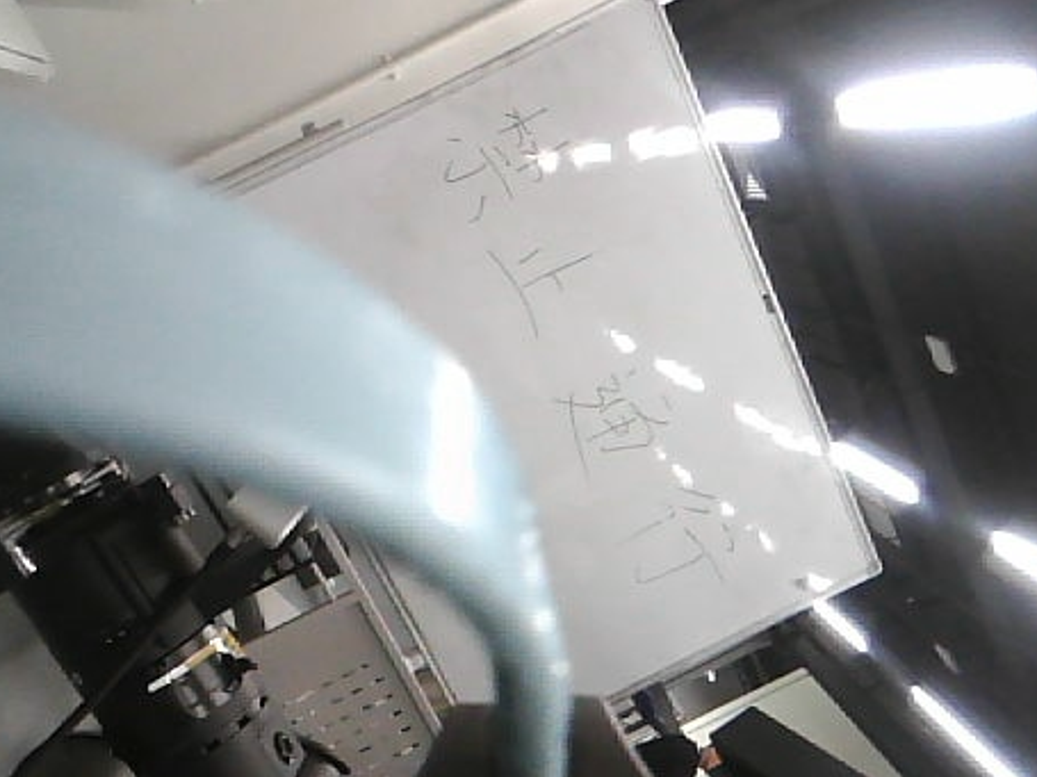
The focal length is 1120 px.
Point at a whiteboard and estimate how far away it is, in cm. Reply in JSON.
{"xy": [543, 206], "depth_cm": 198.1}
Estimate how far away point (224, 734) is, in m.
0.416
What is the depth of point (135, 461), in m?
0.449
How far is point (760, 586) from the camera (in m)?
2.190
